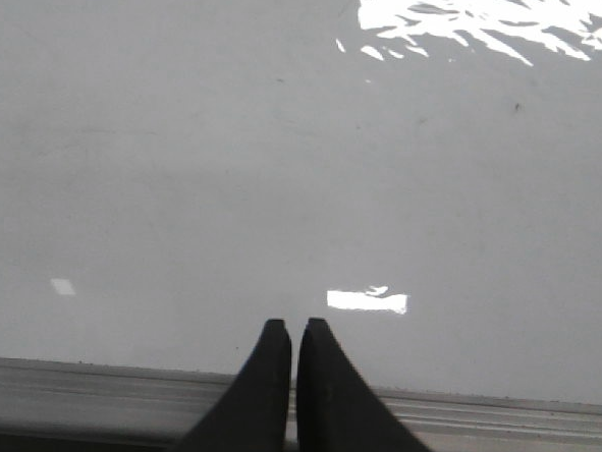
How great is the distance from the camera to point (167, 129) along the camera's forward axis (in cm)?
16.4

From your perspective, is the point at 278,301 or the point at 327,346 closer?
the point at 327,346

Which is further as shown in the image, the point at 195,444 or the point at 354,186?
the point at 354,186

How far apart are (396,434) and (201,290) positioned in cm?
9.5

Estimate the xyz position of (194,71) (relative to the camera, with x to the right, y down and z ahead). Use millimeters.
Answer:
(-35, -50, 163)

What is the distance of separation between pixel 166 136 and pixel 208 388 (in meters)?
0.080

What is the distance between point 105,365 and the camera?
15.2 cm

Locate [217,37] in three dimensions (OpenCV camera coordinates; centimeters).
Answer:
(-2.7, -6.1, 16.2)

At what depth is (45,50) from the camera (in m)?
0.166

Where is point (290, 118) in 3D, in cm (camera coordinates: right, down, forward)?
(-0.3, -3.5, 16.4)

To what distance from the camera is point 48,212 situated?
16.2 cm

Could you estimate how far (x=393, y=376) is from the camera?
0.497ft

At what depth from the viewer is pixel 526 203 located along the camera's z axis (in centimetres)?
16.5

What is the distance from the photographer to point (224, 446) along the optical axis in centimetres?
6.7

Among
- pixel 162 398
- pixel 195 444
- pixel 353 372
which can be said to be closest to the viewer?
pixel 195 444

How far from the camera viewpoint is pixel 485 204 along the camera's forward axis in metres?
0.165

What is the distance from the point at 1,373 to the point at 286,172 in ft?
0.341

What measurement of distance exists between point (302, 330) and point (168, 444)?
0.066 m

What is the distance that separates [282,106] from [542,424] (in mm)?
124

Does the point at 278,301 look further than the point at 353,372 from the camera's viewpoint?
Yes

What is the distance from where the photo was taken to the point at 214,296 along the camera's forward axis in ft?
0.508

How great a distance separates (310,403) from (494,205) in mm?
106

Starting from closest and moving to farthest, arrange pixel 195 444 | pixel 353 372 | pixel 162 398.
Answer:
pixel 195 444 → pixel 353 372 → pixel 162 398
